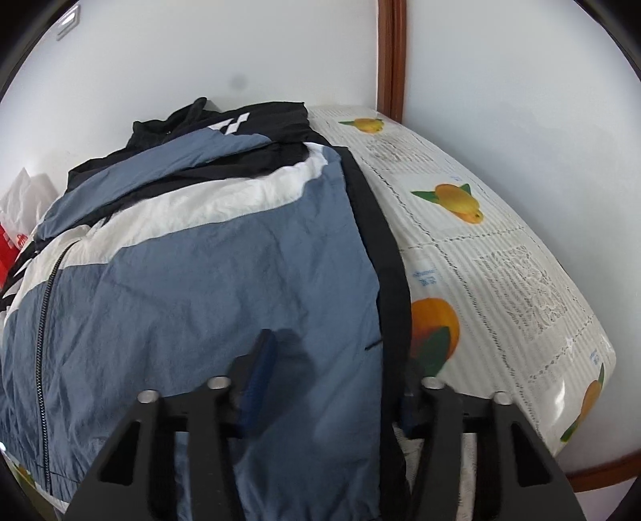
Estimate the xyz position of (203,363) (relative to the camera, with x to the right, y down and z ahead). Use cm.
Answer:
(-6.1, 4.6, 11.0)

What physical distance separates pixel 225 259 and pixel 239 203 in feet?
0.219

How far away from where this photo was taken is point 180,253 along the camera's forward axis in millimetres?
153

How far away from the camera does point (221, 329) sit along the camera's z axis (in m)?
0.123

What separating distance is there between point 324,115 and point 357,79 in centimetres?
17.9

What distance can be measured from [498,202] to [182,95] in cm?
63.4

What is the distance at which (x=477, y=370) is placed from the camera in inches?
4.28

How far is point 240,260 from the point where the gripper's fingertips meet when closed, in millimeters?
76

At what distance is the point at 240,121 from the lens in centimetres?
36.4

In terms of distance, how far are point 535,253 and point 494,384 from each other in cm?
14.9

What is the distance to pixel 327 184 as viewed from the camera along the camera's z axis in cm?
19.2

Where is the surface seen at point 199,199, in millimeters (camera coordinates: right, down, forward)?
(-114, -69, 200)

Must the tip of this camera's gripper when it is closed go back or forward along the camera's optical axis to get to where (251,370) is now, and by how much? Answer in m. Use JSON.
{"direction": "back", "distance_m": 0.048}

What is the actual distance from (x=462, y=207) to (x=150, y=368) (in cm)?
27.6

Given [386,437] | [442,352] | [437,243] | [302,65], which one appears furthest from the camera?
[302,65]

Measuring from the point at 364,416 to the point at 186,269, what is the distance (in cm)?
13.4

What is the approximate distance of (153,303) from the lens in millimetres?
125

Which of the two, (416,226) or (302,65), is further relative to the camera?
(302,65)

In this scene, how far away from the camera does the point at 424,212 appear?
202mm

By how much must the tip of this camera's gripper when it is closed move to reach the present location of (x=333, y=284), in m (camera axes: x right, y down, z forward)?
(0.004, -0.031, 0.006)

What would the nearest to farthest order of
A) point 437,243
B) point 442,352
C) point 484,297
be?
point 442,352 < point 484,297 < point 437,243

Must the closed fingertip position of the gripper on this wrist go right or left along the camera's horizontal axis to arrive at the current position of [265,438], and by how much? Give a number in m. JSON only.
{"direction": "left", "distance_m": 0.025}

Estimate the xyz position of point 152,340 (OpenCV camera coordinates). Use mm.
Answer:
(-96, 37, 110)

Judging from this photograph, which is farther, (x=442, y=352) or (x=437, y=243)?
(x=437, y=243)

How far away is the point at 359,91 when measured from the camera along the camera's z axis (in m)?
0.479

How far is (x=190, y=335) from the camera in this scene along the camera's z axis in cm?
11.8
